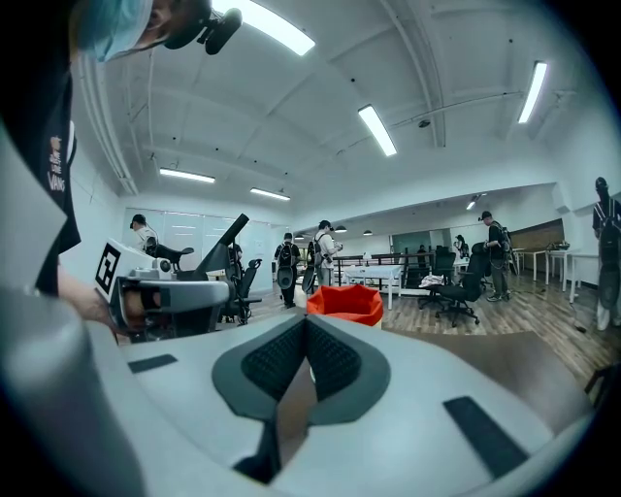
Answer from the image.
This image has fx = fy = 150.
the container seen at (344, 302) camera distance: 39 cm
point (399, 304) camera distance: 245 cm
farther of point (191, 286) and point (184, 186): Point (184, 186)
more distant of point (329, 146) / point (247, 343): Point (329, 146)
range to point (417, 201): 291 cm
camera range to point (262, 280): 471 cm
